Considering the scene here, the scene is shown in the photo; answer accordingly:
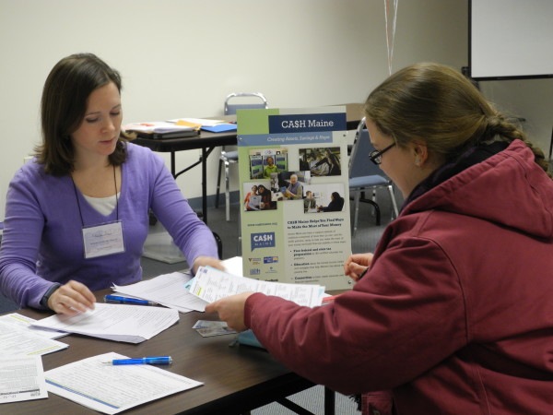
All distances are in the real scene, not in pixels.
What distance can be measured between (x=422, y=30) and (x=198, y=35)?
308cm

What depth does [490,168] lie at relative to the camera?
1.09 metres

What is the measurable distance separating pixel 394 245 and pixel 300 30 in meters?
5.52

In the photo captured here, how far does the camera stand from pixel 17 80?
186 inches

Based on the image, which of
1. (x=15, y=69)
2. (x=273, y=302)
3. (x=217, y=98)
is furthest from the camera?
(x=217, y=98)

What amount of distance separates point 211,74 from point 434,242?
4.94 m

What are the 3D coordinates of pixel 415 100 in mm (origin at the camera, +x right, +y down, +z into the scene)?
(245, -190, 1188)

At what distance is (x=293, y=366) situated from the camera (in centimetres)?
118

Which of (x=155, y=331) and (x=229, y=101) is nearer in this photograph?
(x=155, y=331)

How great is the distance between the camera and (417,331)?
1055 millimetres

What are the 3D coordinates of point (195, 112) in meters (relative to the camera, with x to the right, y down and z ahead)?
(-0.69, -0.81, 5.73)

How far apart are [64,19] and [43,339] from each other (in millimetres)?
3944

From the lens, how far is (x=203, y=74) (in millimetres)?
5730

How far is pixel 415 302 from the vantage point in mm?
1048

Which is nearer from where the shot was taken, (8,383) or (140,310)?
(8,383)

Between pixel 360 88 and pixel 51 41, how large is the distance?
336cm

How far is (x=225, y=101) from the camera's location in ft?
19.1

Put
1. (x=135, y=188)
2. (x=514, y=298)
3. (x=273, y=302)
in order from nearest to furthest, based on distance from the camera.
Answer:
(x=514, y=298)
(x=273, y=302)
(x=135, y=188)

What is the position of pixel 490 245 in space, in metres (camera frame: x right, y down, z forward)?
(0.34, 0.06, 1.08)

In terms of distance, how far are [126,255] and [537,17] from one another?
5460mm

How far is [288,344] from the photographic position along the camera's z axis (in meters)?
1.19

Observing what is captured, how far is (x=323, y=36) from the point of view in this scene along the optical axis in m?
6.60

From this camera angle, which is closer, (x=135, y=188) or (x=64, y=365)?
(x=64, y=365)
